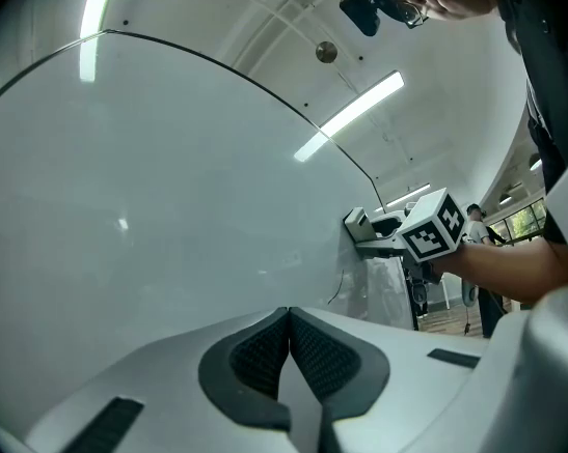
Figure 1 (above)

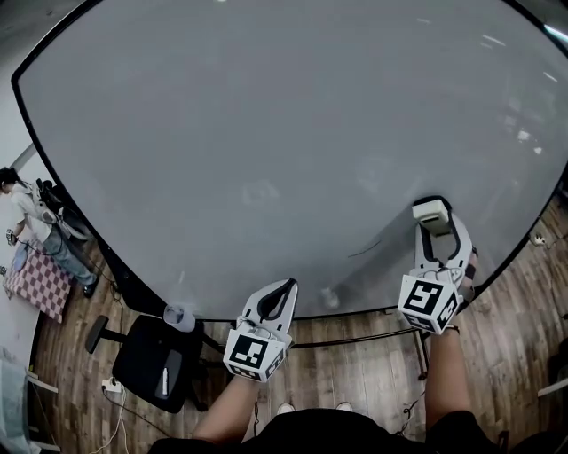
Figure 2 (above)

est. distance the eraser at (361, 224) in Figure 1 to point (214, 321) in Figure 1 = 31.1 cm.
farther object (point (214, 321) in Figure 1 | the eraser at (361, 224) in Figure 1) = The eraser at (361, 224) in Figure 1.
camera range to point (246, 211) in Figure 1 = 18.1 cm.
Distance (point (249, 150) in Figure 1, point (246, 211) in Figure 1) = 11.4 cm.
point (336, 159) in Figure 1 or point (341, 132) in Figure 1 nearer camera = Point (336, 159) in Figure 1.
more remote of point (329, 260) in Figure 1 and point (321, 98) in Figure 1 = Point (321, 98) in Figure 1.
